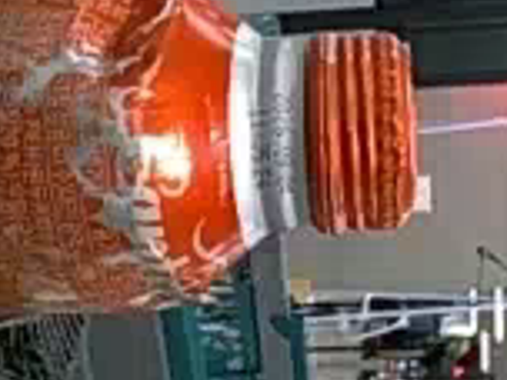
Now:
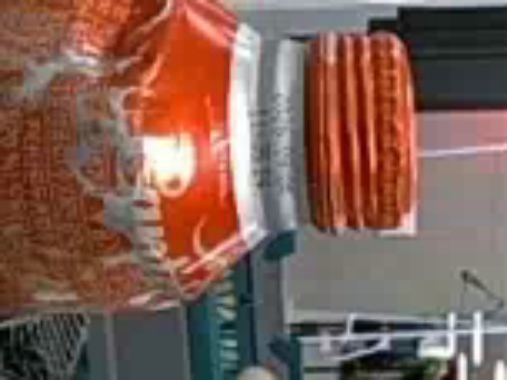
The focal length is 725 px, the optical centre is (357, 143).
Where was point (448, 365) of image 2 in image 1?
[470, 341]
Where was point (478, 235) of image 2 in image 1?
[494, 210]
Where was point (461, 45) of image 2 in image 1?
[471, 15]
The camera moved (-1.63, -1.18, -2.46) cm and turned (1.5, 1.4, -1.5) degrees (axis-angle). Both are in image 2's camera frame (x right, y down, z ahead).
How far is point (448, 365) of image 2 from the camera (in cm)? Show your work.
Same point in image 1: (470, 341)
Lens distortion: small
Corrected for the turn = (470, 341) rotated by (-1.5, -1.4, 1.5) degrees = (447, 364)
Disparity in x = 447 − 448 = -1 px, too small to triangulate
Depth by eye ≈ 777.1 cm
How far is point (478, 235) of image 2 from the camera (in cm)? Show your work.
Same point in image 1: (494, 210)
Lens distortion: small
Corrected for the turn = (494, 210) rotated by (-1.5, -1.4, 1.5) degrees = (474, 232)
Disparity in x = 474 − 478 = -4 px, too small to triangulate
Depth by eye ≈ 244.7 cm
